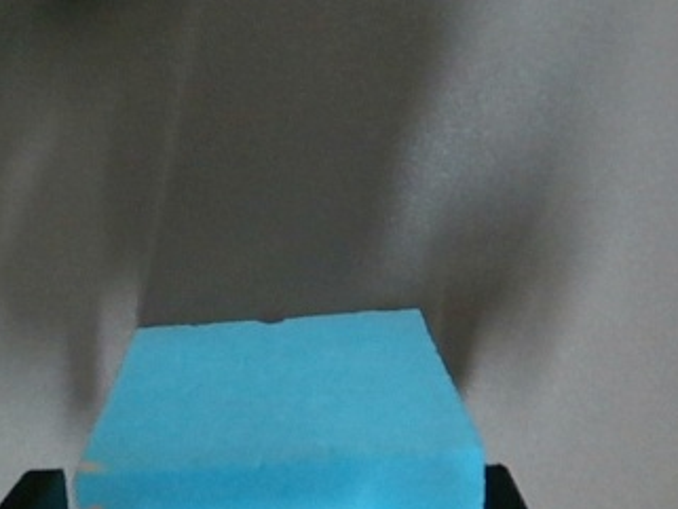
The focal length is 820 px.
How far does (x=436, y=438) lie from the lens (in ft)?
0.410

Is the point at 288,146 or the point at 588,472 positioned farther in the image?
the point at 588,472

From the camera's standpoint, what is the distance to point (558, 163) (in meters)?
0.169

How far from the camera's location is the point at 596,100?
165 millimetres

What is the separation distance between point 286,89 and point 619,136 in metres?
0.069

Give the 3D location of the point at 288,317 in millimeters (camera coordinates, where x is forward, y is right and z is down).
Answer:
(174, -11, 13)

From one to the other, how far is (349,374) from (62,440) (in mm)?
71

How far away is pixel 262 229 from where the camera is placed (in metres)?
0.168

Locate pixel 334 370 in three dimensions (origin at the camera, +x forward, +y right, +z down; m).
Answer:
(0.149, -0.001, 0.021)

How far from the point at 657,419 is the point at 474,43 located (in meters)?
0.094

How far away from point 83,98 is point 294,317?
0.203 feet

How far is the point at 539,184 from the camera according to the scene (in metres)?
0.170

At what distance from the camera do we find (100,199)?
164mm

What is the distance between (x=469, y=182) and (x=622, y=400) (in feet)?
0.202

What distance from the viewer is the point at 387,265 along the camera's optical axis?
0.564 ft

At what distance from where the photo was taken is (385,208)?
0.553 ft

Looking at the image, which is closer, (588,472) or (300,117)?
(300,117)

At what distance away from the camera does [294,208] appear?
6.58 inches

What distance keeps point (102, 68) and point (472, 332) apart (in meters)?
0.094

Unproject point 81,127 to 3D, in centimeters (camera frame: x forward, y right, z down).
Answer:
(15.9, -5.1, -2.5)
